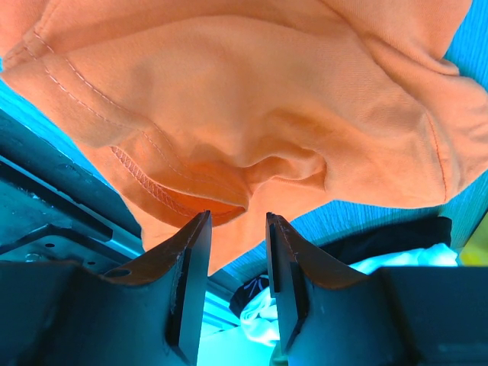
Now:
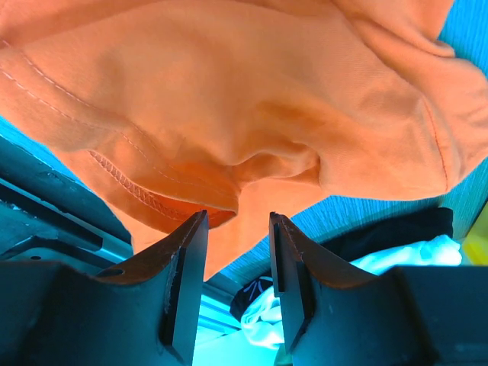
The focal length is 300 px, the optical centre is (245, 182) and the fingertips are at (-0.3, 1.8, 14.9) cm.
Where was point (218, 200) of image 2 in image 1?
[229, 197]
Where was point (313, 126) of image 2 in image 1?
[322, 134]
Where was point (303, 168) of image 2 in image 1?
[311, 172]
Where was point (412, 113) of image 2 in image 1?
[416, 126]
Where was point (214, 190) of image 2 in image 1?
[225, 188]
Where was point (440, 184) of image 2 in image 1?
[439, 194]
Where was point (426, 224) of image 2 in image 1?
[425, 232]
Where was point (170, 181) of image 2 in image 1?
[183, 179]
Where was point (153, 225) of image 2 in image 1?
[164, 219]
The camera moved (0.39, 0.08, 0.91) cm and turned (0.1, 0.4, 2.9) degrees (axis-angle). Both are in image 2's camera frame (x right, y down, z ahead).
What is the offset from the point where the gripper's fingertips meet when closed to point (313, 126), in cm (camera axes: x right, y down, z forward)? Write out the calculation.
Same point in image 1: (322, 134)
Lens distortion: small
Corrected for the turn = (322, 134) rotated by (-0.1, -0.4, -2.9) degrees = (317, 131)
Parallax in y = 131 - 126 = 5 px, too small to triangulate
Depth by eye ~ 14.3 cm
Right of the camera = (x - centre x) * depth / focal length = (313 - 245) * 14.3 / 300 = 3.2 cm
Down from the camera = (y - centre y) * depth / focal length = (126 - 182) * 14.3 / 300 = -2.7 cm
Offset = (right, down, depth) - fingertips = (3.2, -2.7, 14.3) - (-0.3, 1.8, 14.9) = (3.5, -4.5, -0.6) cm
Between the fingers? no
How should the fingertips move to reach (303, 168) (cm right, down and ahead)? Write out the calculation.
Same point in image 1: (311, 172)
Lens distortion: small
Corrected for the turn = (311, 172) rotated by (-0.1, -0.4, -2.9) degrees = (308, 169)
Parallax in x = 308 - 303 = 5 px, too small to triangulate
Depth by eye ~ 16.1 cm
Right of the camera = (x - centre x) * depth / focal length = (303 - 245) * 16.1 / 300 = 3.1 cm
Down from the camera = (y - centre y) * depth / focal length = (168 - 182) * 16.1 / 300 = -0.8 cm
Offset = (right, down, depth) - fingertips = (3.1, -0.8, 16.1) - (-0.3, 1.8, 14.9) = (3.4, -2.6, 1.2) cm
Between the fingers? no
